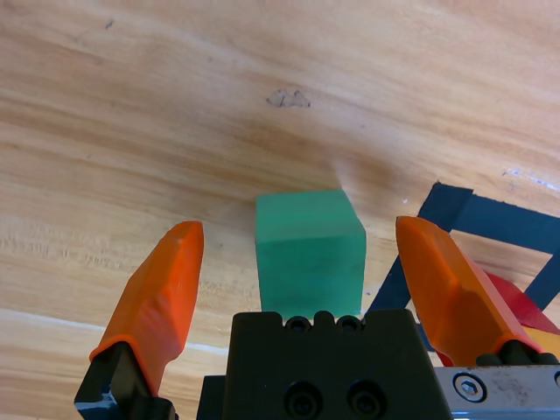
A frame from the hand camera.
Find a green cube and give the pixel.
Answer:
column 308, row 249
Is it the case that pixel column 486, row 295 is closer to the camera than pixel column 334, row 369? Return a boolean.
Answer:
false
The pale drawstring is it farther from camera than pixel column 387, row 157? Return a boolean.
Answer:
not visible
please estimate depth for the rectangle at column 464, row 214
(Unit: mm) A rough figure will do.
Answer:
167 mm
